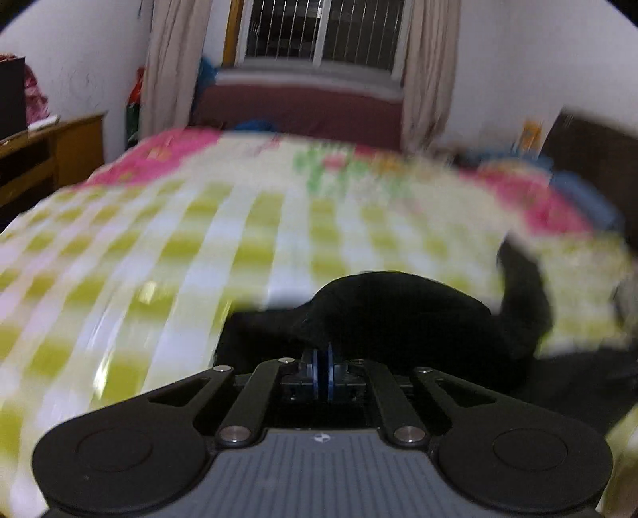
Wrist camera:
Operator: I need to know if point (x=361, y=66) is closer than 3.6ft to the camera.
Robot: no
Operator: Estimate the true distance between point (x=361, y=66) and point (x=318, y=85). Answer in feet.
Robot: Somewhere around 1.4ft.
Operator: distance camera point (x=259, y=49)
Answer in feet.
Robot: Looks like 6.1ft.
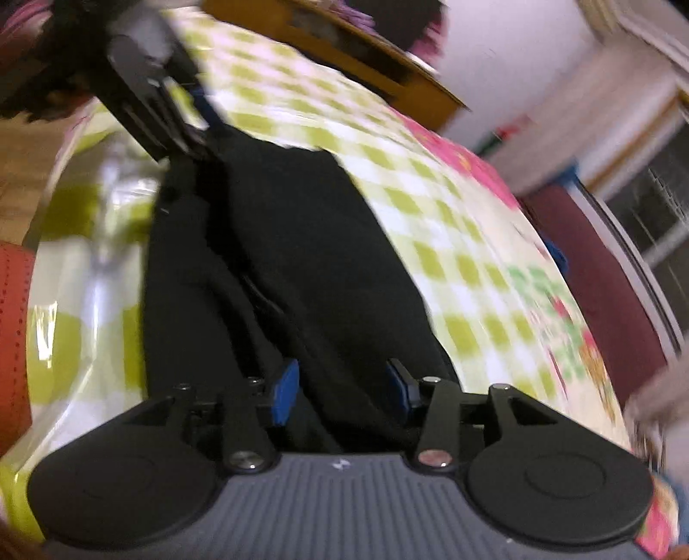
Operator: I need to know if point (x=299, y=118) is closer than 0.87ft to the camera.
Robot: no
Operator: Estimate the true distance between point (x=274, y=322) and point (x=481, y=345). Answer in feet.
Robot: Somewhere around 1.0ft.
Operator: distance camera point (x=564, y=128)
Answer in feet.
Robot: Looks like 5.5ft.
